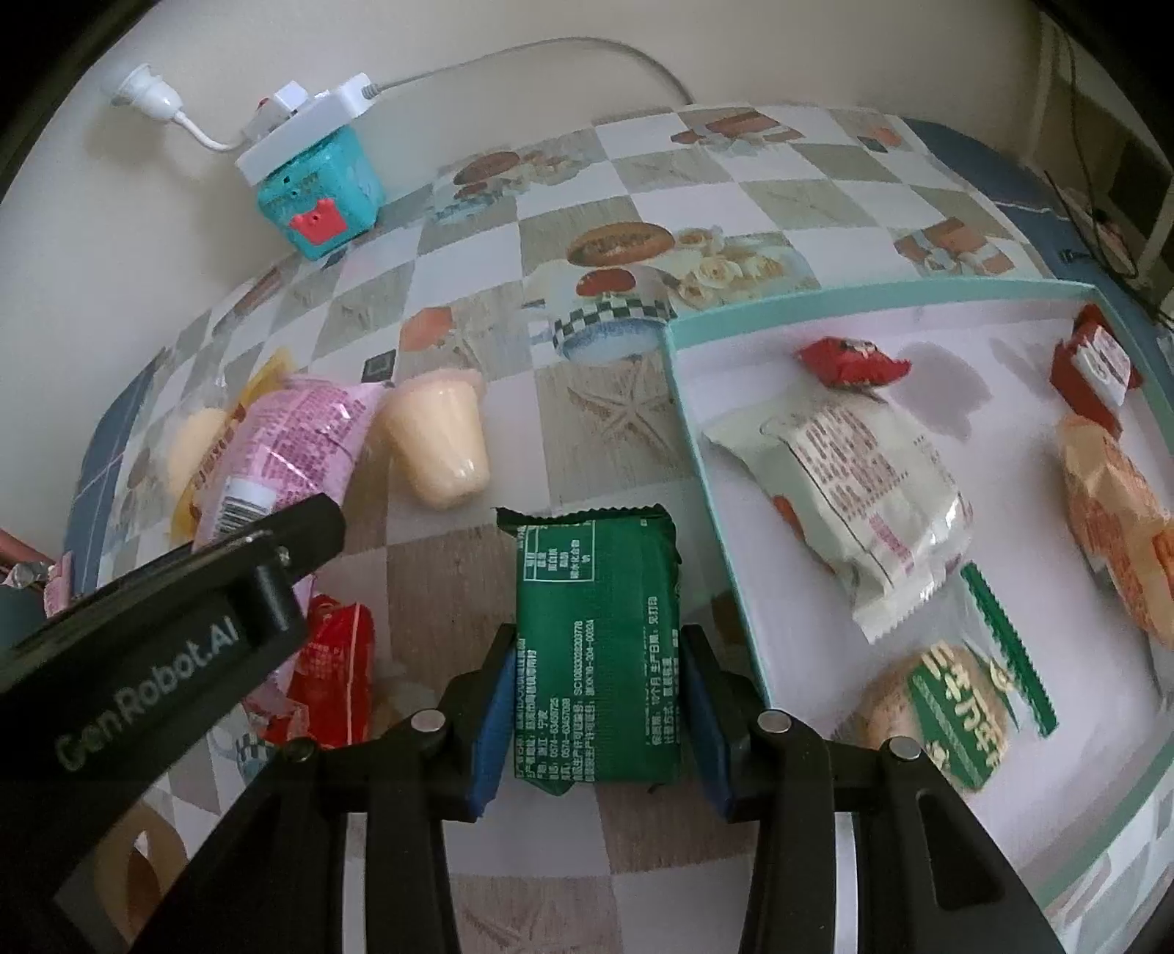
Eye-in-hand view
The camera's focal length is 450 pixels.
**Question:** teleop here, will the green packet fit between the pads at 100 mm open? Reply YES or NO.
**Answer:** YES

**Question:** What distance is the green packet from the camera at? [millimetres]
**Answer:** Around 103 mm

